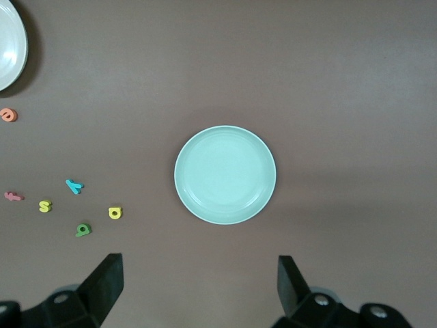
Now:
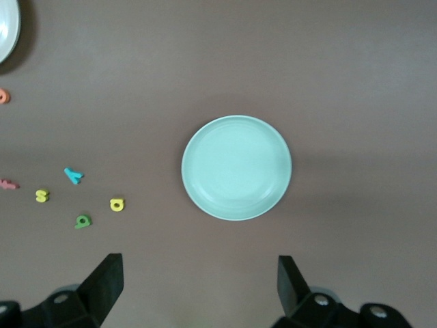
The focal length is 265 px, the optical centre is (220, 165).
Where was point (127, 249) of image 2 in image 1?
[125, 254]
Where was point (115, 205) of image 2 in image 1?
[113, 213]
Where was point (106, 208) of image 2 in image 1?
[105, 216]
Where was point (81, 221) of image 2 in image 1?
[81, 229]
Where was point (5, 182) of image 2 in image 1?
[10, 194]
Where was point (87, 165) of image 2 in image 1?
[87, 176]
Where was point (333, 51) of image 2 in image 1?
[309, 65]
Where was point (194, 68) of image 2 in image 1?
[183, 84]
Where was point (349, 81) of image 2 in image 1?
[325, 91]
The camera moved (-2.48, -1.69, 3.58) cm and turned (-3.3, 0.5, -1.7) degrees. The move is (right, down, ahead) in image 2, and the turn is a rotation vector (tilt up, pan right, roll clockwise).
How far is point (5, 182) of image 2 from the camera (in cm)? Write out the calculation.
Match in image 1: (10, 194)
Lens distortion: small
Corrected for the turn = (10, 194) rotated by (3.3, -0.5, 1.7) degrees = (7, 173)
Disparity in y = 173 - 182 = -9 px, too small to triangulate
Estimated depth ~ 50.7 cm
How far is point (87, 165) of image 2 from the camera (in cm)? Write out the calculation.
Match in image 1: (87, 176)
Lens distortion: small
Corrected for the turn = (87, 176) rotated by (3.3, -0.5, 1.7) degrees = (84, 157)
Disparity in y = 157 - 165 = -8 px, too small to triangulate
Estimated depth ~ 50.5 cm
